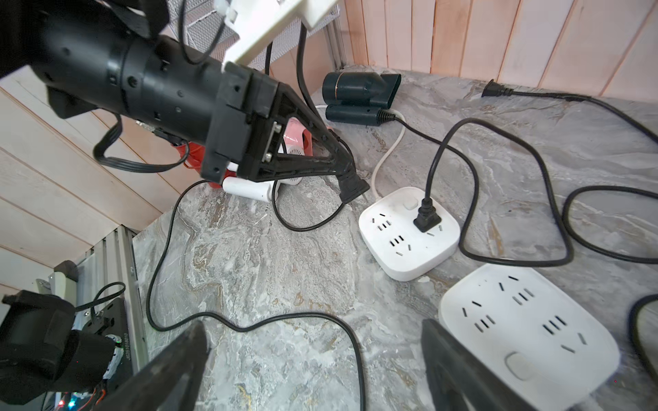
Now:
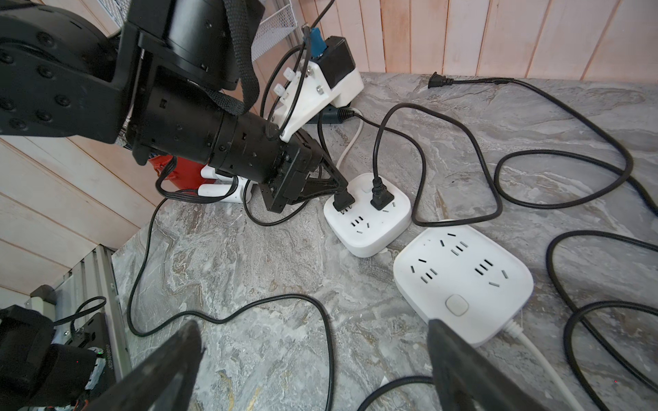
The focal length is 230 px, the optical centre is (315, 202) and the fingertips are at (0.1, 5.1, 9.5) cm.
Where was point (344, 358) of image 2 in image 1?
[377, 397]
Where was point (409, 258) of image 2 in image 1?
[460, 298]
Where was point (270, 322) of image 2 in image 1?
[295, 340]
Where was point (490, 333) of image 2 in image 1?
[562, 408]
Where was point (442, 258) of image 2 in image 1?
[501, 305]
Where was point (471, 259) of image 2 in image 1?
[539, 313]
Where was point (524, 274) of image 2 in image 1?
[608, 343]
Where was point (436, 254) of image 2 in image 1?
[494, 299]
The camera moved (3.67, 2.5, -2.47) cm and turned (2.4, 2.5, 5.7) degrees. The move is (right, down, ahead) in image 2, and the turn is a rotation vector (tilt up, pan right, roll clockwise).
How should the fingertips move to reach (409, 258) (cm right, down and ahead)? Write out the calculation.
In image 1: (460, 298)
Lens distortion: small
Without the rotation = (460, 298) rotated by (-2.4, -2.5, -5.7) degrees = (458, 292)
Shift in x = 458 - 409 = 49 px
Pixels from centre = 458 - 315 = 143 px
Depth = (focal length * move right - pixels from centre * move ahead) / shift = (230 * 3.67 - 143 * (-2.47)) / 49 = (844.1 - (-353.21)) / 49 = 1197.31 / 49 = 24.4 cm
Right of the camera ~ 10.0 cm
Down from the camera ~ 5.6 cm
Offset = (right, down, depth) - fingertips = (10.0, 5.6, 24.4) - (0.1, 5.1, 9.5) = (9.9, 0.5, 14.9) cm
Between the fingers? no
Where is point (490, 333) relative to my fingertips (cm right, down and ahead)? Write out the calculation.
In image 1: (562, 408)
Lens distortion: small
Without the rotation = (562, 408) rotated by (-2.4, -2.5, -5.7) degrees = (569, 390)
Shift in x = 569 - 490 = 79 px
Pixels from centre = 569 - 315 = 254 px
Depth = (focal length * move right - pixels from centre * move ahead) / shift = (230 * 3.67 - 254 * (-2.47)) / 79 = (844.1 - (-627.38)) / 79 = 1471.48 / 79 = 18.6 cm
Right of the camera ~ 14.2 cm
Down from the camera ~ 9.9 cm
Offset = (right, down, depth) - fingertips = (14.2, 9.9, 18.6) - (0.1, 5.1, 9.5) = (14.1, 4.8, 9.1) cm
Between the fingers? no
